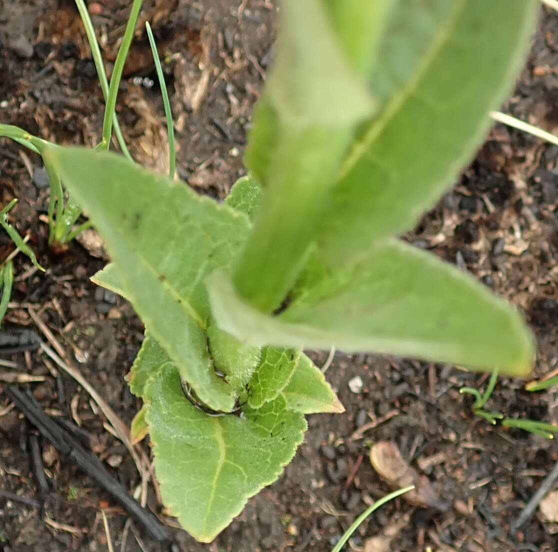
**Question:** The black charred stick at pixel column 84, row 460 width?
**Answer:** 0.2 in

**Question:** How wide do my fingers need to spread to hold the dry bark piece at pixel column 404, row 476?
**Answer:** 0.3 in

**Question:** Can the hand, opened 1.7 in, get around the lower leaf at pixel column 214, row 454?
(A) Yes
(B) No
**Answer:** (A)

